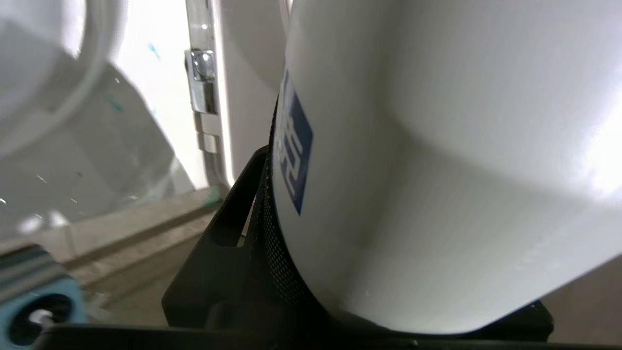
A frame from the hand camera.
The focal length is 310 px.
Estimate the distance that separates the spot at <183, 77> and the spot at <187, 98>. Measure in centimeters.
2.1 cm.
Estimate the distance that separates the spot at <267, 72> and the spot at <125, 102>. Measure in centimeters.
13.3 cm.
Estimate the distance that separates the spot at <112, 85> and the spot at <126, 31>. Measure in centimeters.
4.8 cm.
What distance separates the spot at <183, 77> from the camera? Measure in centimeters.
30.8 cm.
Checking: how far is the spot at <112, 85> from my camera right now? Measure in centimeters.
27.1 cm.
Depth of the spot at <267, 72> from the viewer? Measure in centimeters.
27.2 cm.
